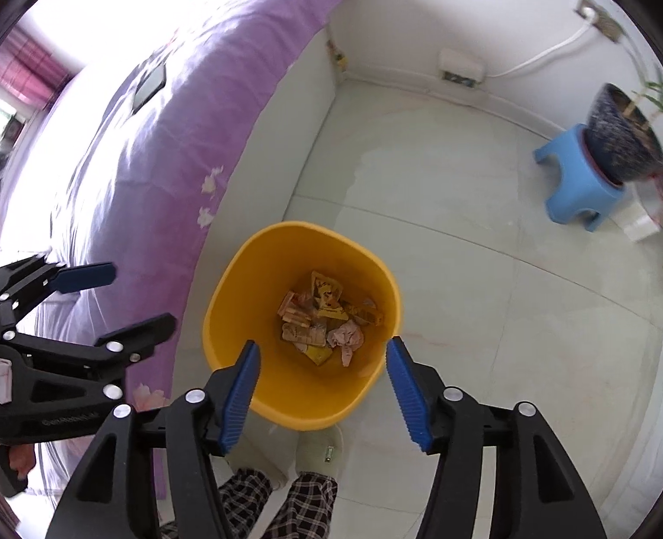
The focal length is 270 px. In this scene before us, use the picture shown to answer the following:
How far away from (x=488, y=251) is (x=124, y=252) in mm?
758

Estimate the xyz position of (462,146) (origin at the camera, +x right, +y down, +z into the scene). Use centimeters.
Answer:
(40.7, -38.4, 69.1)

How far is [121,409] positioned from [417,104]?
0.988 m

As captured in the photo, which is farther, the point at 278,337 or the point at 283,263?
the point at 278,337

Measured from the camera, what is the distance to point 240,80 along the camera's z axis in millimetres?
307

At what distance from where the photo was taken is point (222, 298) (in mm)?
308

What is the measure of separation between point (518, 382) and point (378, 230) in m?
0.568

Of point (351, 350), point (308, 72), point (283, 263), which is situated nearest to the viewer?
point (283, 263)

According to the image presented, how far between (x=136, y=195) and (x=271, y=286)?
249mm

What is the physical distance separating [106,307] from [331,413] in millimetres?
287

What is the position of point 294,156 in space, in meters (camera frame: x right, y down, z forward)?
(-0.097, -0.304, 0.667)

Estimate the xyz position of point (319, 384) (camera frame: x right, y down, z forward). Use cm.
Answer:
(-1.9, 18.7, 40.7)

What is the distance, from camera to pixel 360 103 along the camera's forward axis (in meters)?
0.773

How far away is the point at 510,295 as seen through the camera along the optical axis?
585 millimetres

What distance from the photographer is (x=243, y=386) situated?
90 mm

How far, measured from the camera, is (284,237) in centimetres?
33.0

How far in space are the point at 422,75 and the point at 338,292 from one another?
2.584 ft

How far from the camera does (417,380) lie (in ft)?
0.288

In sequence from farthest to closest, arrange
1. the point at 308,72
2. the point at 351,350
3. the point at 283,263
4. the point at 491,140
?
1. the point at 491,140
2. the point at 308,72
3. the point at 351,350
4. the point at 283,263

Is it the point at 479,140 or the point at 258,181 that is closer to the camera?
the point at 258,181

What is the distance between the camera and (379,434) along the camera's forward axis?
0.564 meters

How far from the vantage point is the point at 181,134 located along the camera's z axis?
264mm
